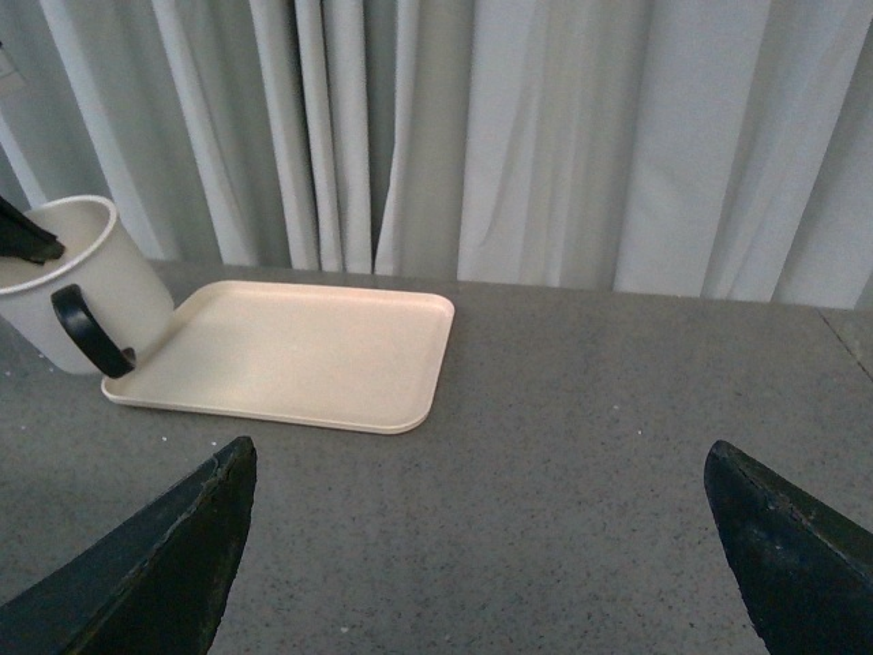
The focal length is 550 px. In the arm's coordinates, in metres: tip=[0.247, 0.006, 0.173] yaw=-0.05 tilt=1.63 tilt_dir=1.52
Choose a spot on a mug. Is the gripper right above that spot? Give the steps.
Mug: at (82, 280)
Spot straight below the gripper: below the image
Offset right in the image: about -0.263 m
Offset up in the image: about 0.280 m
Image right, in the arm's axes = (cos(yaw), sin(yaw)) = (cos(-0.05), sin(-0.05)) = (0.999, -0.050)
Image up, in the arm's axes = (-sin(yaw), cos(yaw)) = (0.050, 0.999)
Move = offset right * image right + offset up * image up = -0.263 * (0.999, -0.050) + 0.280 * (0.050, 0.999) = (-0.249, 0.293) m
Target = tip + move = (0.247, 0.006) + (-0.249, 0.293) = (-0.002, 0.299) m
Distance to move = sqrt((-0.249)^2 + 0.293^2) = 0.385 m
Lined up (within 0.02 m)? 0.385 >= 0.02, so no
